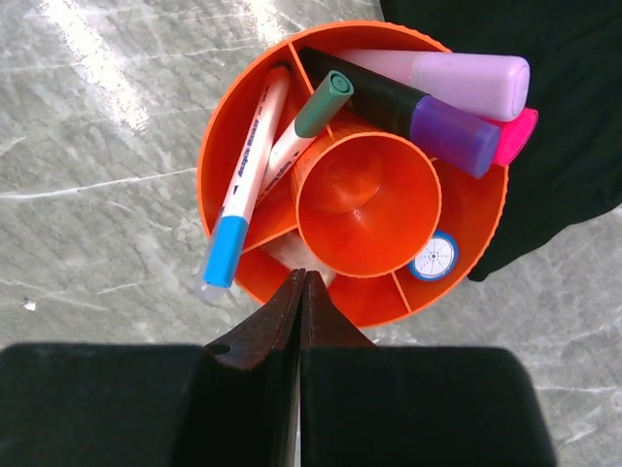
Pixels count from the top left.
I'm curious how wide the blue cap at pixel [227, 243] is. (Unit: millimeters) Roughly 12mm.
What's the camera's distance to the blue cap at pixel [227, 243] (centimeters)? It's roughly 16.3cm from the lens.
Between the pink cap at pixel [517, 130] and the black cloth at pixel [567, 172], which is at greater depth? The black cloth, it's more distant.
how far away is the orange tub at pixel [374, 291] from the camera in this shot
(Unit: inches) Close to 8.5in.
